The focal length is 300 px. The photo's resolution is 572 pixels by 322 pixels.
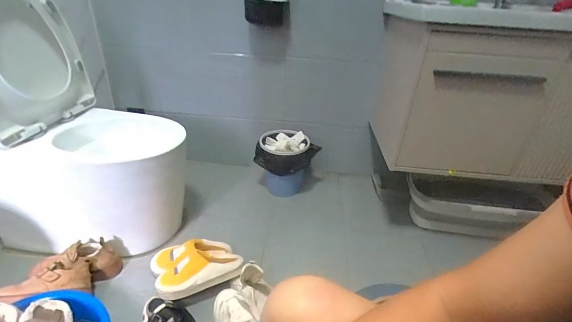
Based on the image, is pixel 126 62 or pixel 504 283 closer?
pixel 504 283

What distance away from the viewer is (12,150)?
829 mm

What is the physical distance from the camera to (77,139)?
1019mm

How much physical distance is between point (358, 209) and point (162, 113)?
1032mm

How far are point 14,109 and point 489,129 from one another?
1.36m

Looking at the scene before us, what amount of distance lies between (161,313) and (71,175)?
48.0 centimetres

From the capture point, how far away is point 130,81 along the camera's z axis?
4.675ft

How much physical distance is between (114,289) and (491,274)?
3.186ft

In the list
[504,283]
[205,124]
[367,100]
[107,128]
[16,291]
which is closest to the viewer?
[504,283]

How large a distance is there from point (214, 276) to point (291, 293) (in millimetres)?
534

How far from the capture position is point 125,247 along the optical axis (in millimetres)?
1007

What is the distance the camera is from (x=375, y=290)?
90.9cm

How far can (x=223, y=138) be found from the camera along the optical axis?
1532 millimetres

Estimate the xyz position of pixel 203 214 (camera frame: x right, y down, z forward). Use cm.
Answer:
(-32.3, 21.1, 118.8)

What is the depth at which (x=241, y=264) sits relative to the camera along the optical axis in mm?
891

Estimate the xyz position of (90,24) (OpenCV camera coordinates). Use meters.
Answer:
(-0.790, -0.553, 1.221)

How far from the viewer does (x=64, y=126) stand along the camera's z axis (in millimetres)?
994

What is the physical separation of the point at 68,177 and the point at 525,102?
1.32 m

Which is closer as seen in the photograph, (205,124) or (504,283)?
(504,283)

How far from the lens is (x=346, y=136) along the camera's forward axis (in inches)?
55.38

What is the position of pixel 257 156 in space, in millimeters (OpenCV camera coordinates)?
(-118, -18, 1261)

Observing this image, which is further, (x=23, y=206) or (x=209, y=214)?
(x=209, y=214)

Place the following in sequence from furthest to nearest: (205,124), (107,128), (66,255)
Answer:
(205,124), (107,128), (66,255)
